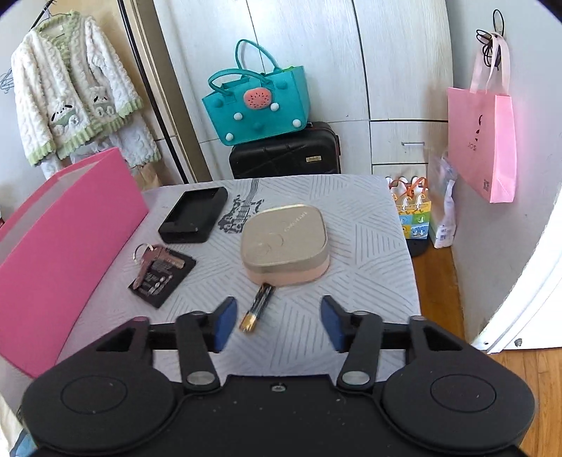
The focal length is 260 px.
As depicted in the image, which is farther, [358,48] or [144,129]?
[144,129]

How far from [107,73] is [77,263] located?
107.0 cm

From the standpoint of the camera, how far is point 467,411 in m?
0.037

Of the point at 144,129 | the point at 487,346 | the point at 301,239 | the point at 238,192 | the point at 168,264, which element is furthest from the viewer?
the point at 144,129

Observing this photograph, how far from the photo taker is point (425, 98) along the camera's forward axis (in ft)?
2.463

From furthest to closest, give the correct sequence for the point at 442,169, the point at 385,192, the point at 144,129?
1. the point at 144,129
2. the point at 442,169
3. the point at 385,192

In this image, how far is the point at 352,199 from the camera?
278 millimetres

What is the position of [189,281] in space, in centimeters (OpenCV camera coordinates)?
(-8.3, 3.5, 23.7)

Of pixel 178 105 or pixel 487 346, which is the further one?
pixel 178 105

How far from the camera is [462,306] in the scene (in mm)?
796

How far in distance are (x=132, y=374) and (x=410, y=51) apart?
104.7cm

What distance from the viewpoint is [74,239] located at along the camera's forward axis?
22.4 cm

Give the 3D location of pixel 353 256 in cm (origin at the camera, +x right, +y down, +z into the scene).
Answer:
(6.6, 1.1, 22.0)

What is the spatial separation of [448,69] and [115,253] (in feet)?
3.653

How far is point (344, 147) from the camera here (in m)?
0.967

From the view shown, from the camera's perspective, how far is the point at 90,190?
0.805ft

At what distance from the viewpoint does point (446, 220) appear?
884 mm

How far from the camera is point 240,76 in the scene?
808mm

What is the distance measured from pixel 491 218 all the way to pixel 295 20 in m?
0.888

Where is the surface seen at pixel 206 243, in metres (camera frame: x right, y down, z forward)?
(-0.077, -0.001, 0.274)

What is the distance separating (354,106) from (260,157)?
410 millimetres

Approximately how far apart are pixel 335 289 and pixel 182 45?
104.3 centimetres

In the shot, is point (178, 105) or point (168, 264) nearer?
point (168, 264)
